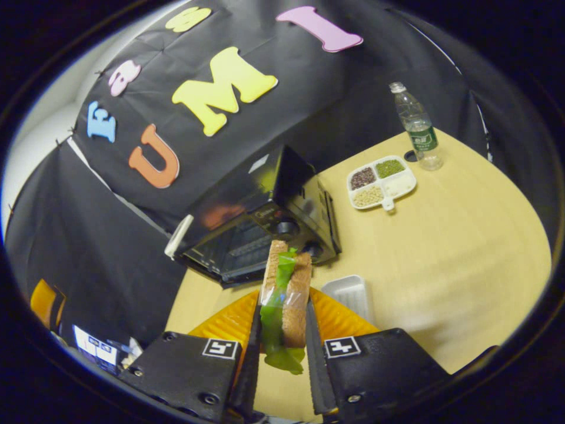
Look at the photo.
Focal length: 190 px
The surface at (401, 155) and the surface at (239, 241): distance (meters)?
About 0.539 metres
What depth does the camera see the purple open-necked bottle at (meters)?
Not in view
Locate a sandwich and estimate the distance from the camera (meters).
(286, 297), 0.112 metres
